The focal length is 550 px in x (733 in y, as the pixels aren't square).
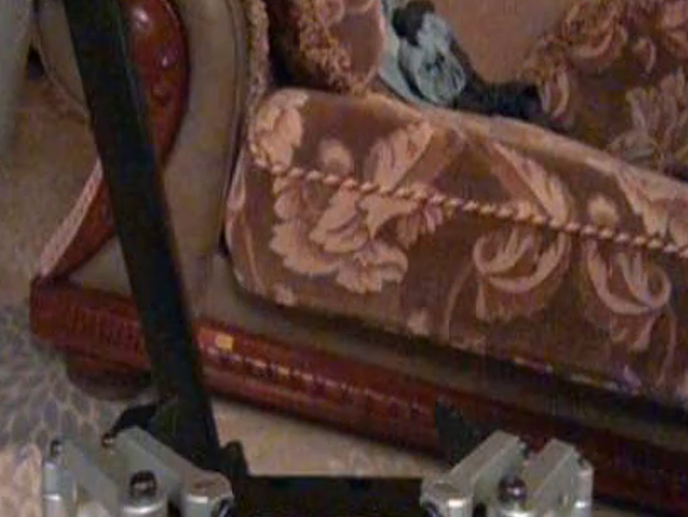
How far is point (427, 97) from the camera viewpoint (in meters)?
1.230

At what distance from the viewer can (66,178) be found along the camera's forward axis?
1442mm

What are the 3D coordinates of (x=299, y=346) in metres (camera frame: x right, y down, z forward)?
(-0.075, 0.107, 0.906)

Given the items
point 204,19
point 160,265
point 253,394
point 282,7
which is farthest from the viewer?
point 253,394

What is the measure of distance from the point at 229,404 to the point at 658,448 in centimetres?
74.2

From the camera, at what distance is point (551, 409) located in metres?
0.972

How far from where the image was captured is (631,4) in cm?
139.5

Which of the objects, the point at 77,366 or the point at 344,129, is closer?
the point at 344,129

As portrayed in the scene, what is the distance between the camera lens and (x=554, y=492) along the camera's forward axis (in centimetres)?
14.9

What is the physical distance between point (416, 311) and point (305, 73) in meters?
0.313

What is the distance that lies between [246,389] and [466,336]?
357 mm

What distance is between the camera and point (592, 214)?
80.9cm

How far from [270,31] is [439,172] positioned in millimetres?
318

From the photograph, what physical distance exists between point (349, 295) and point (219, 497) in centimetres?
65.2

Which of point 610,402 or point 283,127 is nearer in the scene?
point 283,127

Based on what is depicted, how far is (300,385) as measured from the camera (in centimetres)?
91.6

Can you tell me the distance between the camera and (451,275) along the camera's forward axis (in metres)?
0.788

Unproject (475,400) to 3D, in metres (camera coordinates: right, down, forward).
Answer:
(0.214, 0.176, 0.950)

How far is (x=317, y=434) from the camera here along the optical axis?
1020 millimetres

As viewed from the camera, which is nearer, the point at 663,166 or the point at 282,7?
the point at 282,7

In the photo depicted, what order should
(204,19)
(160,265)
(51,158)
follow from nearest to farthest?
(160,265) → (204,19) → (51,158)

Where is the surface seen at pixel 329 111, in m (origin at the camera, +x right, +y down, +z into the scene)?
(-0.022, -0.161, 0.799)

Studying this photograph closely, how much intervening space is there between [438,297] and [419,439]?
9.73 inches
